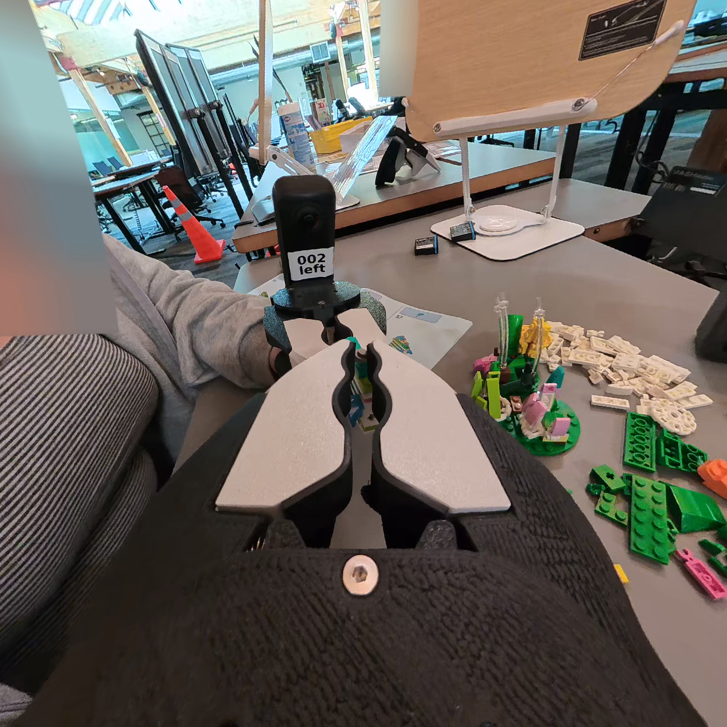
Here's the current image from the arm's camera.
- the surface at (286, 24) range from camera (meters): 4.71
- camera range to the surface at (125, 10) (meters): 4.42
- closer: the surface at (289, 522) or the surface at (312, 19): surface at (289, 522)
